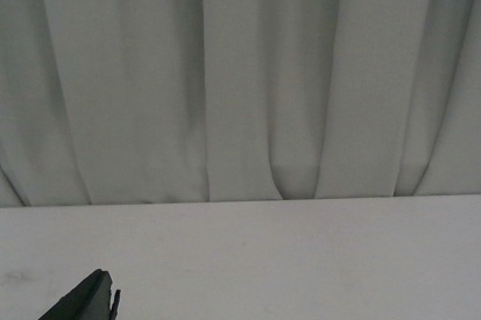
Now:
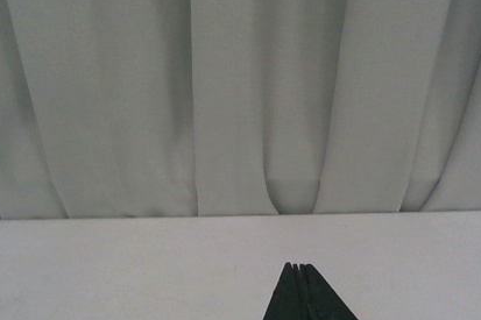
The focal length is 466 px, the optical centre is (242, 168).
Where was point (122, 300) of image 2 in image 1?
[144, 272]
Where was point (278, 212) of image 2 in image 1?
[282, 197]
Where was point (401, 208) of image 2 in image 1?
[394, 193]
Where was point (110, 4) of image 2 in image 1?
[134, 9]
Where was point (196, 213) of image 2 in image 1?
[207, 199]
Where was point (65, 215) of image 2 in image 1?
[89, 202]
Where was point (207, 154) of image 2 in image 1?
[218, 142]
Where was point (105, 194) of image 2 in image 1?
[126, 181]
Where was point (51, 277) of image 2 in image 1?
[80, 254]
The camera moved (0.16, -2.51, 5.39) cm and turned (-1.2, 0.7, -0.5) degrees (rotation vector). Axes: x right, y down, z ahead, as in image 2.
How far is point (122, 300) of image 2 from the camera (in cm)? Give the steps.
In image 1: (144, 272)
Lens distortion: small
Without the rotation = (144, 272) rotated by (1.2, -0.7, 0.5) degrees = (138, 261)
Disparity in y = 261 - 300 = -39 px
Pixels from centre = 261 - 168 = 93 px
Depth = (focal length · move down - pixels from centre · move ahead) / disparity = (466 · (-2.51) - 93 · 5.39) / (-39) = (-1169.66 - 501.27) / (-39) = -1670.93 / (-39) = 42.8 cm
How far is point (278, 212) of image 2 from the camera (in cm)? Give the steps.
In image 1: (282, 197)
Lens distortion: small
Without the rotation = (282, 197) rotated by (1.2, -0.7, 0.5) degrees = (276, 188)
Disparity in y = 188 - 212 = -24 px
Pixels from centre = 188 - 168 = 20 px
Depth = (focal length · move down - pixels from centre · move ahead) / disparity = (466 · (-2.51) - 20 · 5.39) / (-24) = (-1169.66 - 107.8) / (-24) = -1277.46 / (-24) = 53.2 cm
